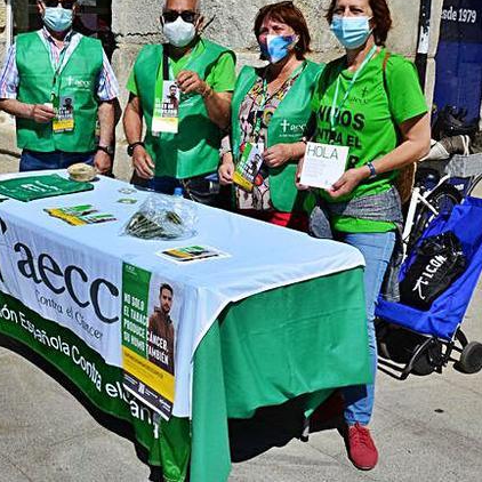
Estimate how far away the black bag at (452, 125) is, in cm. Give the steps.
Endpoints: (432, 122), (478, 122)
True size ~ 34.5 cm
Apparent size = 478 - 432 = 46 px
Focal length ~ 830 px
Depth = focal length * true size / apparent size = 830 * 34.5 / 46 = 622.5 cm
